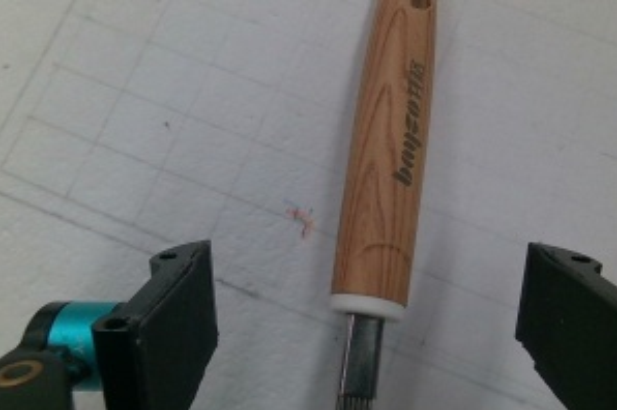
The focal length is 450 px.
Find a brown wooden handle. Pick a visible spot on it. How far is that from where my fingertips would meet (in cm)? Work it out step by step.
Where the fingertips would meet: at (361, 278), depth ≈ 11.4 cm
Brown wooden handle: at (392, 119), depth ≈ 12.2 cm
Ahead = object depth − fingertip depth = 12.2 − 11.4 = 0.8 cm
Right of the fingertips ≈ 0.9 cm
Down from the fingertips ≈ -4.2 cm
Distance = √(ahead² + right² + down²) = √(0.8² + 0.9² + (-4.2)²) = 4.4 cm
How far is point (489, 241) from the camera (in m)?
0.139
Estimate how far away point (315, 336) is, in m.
0.133
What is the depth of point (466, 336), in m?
0.133
